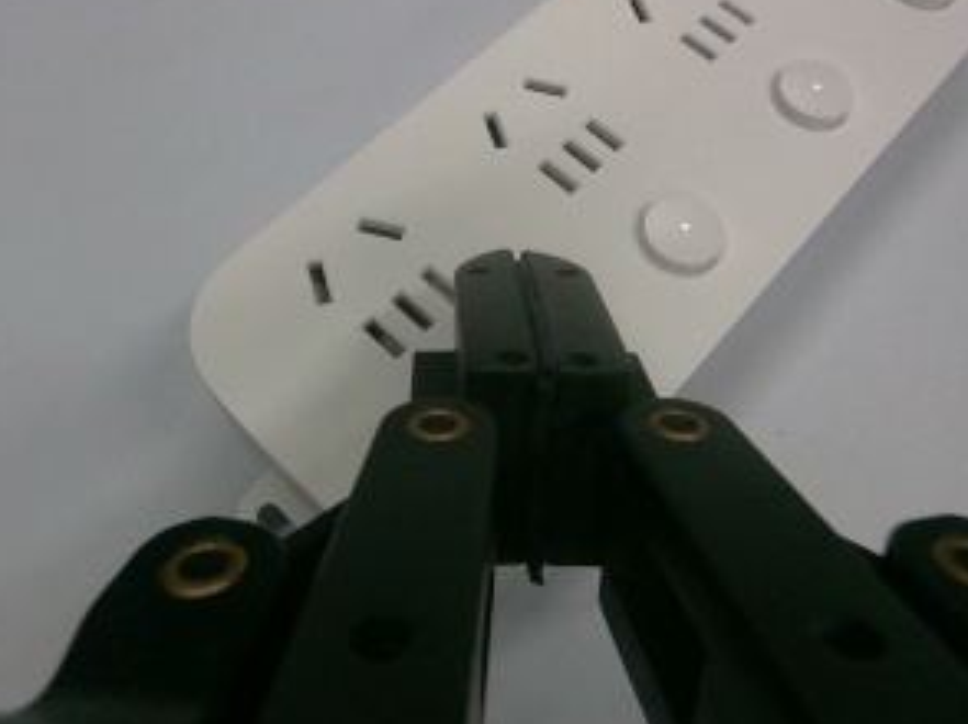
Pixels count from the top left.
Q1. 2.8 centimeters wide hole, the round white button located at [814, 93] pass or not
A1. Yes

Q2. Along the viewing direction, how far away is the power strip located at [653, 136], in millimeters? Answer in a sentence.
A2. Along the camera's viewing axis, the power strip located at [653, 136] is 131 millimeters out.

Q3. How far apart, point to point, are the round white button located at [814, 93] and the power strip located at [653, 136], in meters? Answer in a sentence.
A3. The distance separating the round white button located at [814, 93] and the power strip located at [653, 136] is roughly 0.033 meters.

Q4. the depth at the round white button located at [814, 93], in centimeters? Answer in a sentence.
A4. The round white button located at [814, 93] sits 13.5 centimeters from the camera.

